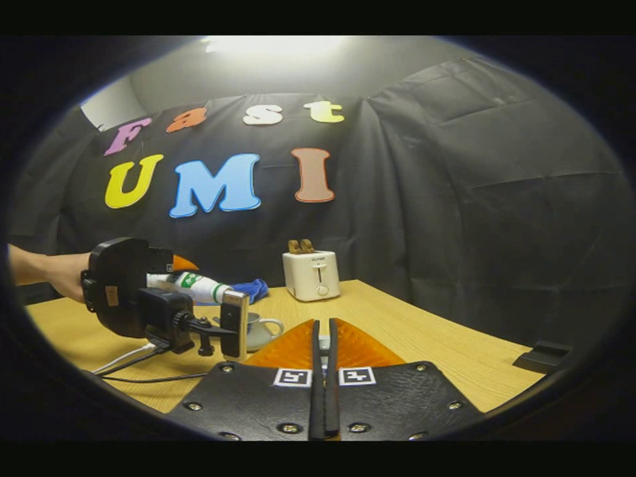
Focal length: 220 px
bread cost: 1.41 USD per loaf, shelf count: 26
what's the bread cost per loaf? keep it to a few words 1.41 USD per loaf
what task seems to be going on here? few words Handling a bottle near a cup, possibly pouring
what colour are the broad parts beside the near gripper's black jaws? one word Orange
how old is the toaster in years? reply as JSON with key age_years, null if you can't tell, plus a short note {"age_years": null, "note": "can't tell age from the photo"}
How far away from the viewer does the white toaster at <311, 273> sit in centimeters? 54 centimetres
